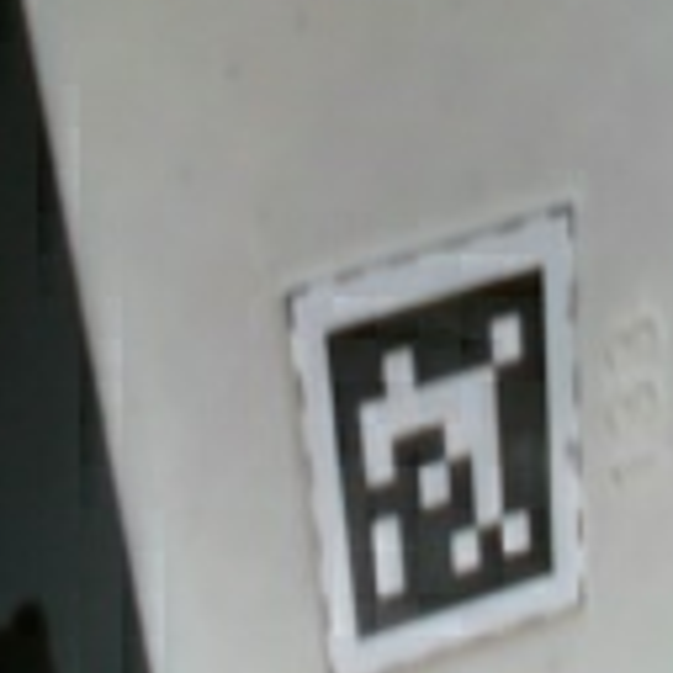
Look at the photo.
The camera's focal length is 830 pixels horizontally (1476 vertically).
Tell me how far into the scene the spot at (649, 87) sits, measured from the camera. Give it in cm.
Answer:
6.8 cm
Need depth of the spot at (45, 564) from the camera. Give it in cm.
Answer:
30.0 cm
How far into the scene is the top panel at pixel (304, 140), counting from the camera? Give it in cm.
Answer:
6.8 cm
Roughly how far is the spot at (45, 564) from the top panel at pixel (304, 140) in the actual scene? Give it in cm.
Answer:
25.6 cm
